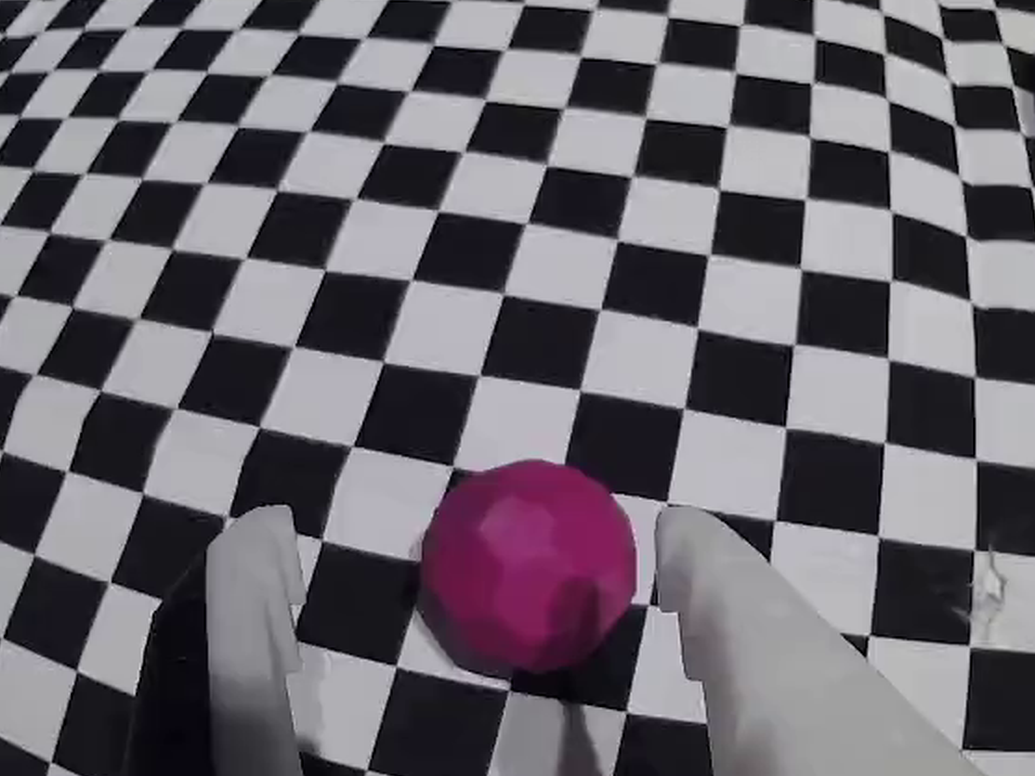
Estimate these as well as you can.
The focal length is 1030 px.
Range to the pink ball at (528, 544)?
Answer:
14.6 cm
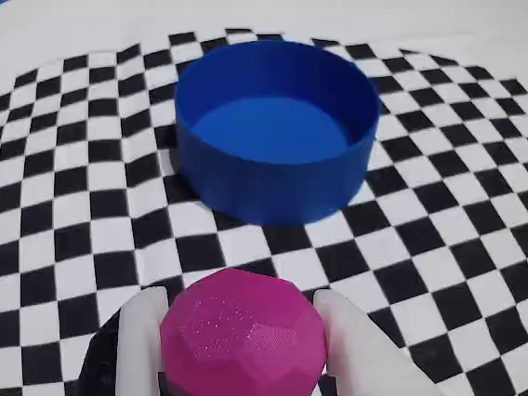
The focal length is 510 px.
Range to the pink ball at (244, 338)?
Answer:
9.7 cm
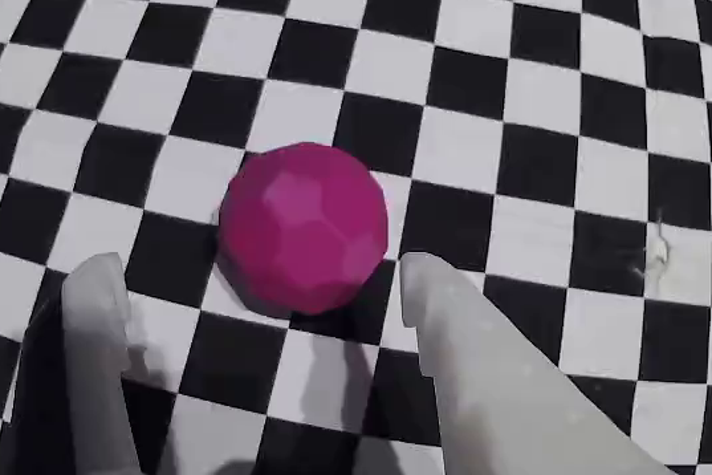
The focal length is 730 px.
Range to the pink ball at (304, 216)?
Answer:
13.2 cm
